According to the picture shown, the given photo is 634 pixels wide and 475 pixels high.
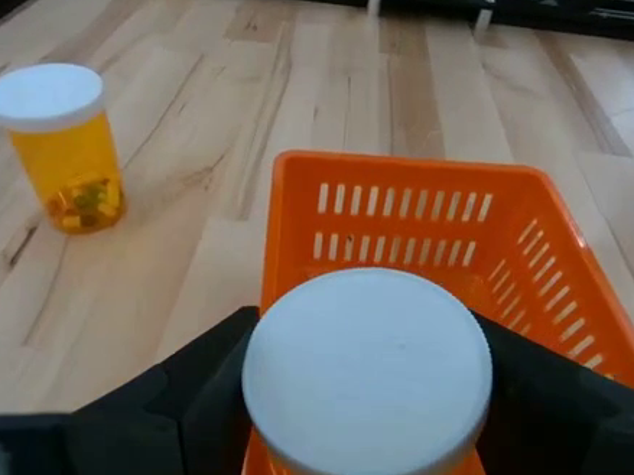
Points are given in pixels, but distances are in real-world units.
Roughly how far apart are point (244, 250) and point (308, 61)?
21.0 cm

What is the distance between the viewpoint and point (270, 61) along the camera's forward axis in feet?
1.21

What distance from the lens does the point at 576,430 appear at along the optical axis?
0.06 m

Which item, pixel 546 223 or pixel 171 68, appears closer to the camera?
pixel 546 223

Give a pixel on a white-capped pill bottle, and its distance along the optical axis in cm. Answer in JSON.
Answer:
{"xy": [367, 380], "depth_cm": 8.0}

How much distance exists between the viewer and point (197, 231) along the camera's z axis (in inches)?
9.15

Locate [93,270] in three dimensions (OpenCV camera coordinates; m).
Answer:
(-0.101, 0.015, 0.210)

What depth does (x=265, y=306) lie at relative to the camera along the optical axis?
0.14 m

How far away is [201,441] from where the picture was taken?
0.07m

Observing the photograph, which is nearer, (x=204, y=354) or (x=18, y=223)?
(x=204, y=354)

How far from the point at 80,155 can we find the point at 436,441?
18.7 cm

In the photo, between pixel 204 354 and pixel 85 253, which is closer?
pixel 204 354

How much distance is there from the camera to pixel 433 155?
0.30 meters

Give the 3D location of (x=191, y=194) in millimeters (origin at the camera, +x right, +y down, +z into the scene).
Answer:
(-68, -23, 252)

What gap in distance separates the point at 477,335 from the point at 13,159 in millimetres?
272

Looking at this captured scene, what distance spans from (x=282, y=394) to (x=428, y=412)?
0.080ft

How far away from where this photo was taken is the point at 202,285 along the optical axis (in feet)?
0.69

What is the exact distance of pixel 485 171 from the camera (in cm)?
19.1
